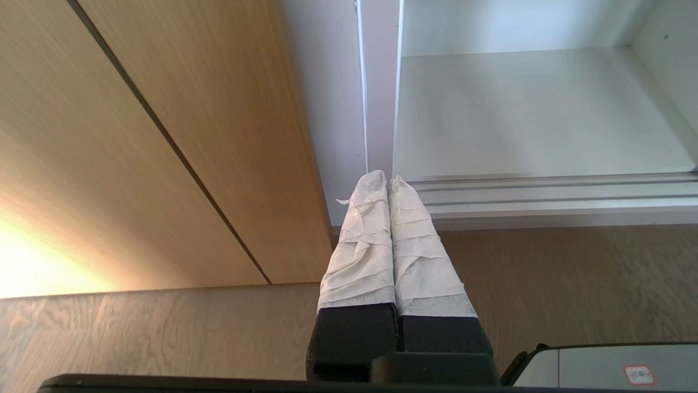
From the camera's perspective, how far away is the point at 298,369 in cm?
68.5

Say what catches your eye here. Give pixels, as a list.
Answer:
- floor track (546, 196)

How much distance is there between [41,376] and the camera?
2.367 ft

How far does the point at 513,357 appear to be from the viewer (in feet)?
2.131

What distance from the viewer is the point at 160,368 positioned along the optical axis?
720 millimetres
